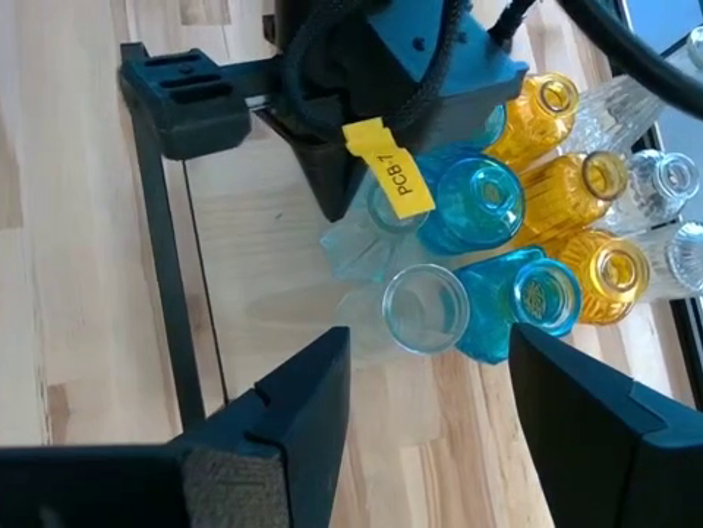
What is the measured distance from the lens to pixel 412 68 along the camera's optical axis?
0.519 feet

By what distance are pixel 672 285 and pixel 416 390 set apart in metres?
0.225

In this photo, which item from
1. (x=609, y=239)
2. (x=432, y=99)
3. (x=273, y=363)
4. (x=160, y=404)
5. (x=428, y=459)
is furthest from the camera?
(x=428, y=459)

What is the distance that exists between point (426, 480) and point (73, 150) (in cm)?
41.2

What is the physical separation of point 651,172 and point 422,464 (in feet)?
1.000

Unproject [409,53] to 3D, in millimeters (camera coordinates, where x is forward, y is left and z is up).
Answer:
(161, -20, 72)

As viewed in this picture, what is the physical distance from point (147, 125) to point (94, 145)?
281 mm

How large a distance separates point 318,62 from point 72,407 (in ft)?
1.107

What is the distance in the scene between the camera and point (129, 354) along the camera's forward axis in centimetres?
39.3

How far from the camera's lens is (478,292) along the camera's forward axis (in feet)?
0.969

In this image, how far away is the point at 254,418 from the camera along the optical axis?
2.56 inches

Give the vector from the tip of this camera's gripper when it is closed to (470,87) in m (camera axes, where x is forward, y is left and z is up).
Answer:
(0.053, -0.023, 0.079)

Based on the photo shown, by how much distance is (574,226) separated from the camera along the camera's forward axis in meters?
0.336

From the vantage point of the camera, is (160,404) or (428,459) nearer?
(160,404)

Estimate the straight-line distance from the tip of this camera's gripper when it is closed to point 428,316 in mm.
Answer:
141

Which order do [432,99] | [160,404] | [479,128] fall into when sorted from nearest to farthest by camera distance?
[432,99]
[479,128]
[160,404]

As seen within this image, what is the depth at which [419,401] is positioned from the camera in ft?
1.394

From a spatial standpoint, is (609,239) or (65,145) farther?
(65,145)

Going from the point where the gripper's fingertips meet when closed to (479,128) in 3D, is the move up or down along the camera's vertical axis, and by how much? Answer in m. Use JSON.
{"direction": "up", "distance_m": 0.073}

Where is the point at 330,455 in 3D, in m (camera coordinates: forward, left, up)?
(0.084, 0.004, -0.034)

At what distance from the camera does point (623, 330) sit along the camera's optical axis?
1.539 feet

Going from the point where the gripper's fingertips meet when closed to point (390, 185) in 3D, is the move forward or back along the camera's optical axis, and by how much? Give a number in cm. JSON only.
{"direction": "forward", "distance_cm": 3.6}

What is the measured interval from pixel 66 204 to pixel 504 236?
1.141ft

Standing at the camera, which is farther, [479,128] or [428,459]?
[428,459]

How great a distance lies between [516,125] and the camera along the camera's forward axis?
1.123 ft

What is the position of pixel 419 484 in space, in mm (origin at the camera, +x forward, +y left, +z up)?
(413, -60, -194)

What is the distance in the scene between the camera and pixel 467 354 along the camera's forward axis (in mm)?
324
